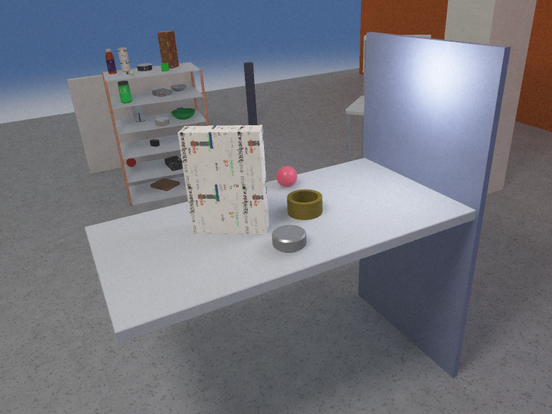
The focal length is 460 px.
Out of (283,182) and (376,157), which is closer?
(283,182)

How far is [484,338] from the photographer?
66.37 inches

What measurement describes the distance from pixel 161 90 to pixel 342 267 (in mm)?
1574

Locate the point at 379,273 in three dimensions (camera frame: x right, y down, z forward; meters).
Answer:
(0.395, 0.254, 1.769)

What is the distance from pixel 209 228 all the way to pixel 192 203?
3.16 inches

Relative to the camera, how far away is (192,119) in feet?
9.352

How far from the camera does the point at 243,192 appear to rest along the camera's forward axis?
1.161 metres

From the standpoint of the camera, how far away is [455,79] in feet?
4.006

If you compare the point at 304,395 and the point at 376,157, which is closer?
the point at 304,395

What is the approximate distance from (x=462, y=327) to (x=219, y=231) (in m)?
0.821

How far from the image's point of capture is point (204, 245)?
1.172 metres

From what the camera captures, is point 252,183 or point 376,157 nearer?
point 252,183

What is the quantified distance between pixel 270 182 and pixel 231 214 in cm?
34.7

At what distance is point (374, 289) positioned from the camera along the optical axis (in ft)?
6.015

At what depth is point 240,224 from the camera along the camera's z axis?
47.35 inches

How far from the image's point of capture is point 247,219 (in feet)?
3.913

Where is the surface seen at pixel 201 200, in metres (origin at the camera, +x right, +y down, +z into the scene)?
(-0.192, -0.016, 1.187)
